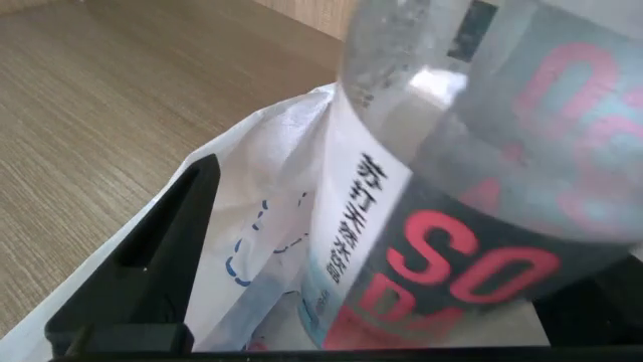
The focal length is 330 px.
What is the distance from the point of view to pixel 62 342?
61 mm

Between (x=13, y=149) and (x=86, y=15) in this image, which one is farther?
(x=86, y=15)

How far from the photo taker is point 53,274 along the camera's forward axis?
16.5 centimetres

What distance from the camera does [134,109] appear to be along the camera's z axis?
0.246 metres

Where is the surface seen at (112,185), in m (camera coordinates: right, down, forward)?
(-0.129, 0.004, 0.201)

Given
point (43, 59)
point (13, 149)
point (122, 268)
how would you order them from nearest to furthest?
point (122, 268) < point (13, 149) < point (43, 59)

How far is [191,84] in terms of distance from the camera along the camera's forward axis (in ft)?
0.890

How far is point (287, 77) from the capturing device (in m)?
0.291

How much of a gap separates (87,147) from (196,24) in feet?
0.595

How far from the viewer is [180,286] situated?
0.086 meters

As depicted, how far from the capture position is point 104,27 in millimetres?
313

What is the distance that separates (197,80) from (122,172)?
0.106 meters

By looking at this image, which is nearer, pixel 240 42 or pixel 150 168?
pixel 150 168

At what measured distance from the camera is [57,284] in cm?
16.2

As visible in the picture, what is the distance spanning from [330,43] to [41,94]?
251mm

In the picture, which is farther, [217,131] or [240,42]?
[240,42]

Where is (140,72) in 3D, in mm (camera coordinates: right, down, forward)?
(-152, -91, 275)

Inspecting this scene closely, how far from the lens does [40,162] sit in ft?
0.680

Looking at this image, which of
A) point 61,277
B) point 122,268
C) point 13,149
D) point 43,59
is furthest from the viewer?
point 43,59

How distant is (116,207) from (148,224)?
0.435 feet

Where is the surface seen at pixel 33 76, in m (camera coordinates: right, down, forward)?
(-0.229, -0.082, 0.258)

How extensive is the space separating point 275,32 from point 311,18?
0.131ft
